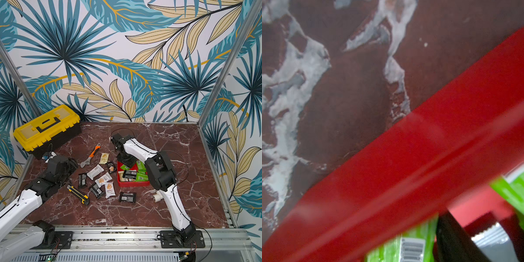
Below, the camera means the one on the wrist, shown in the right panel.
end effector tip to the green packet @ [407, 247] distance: 2 cm.
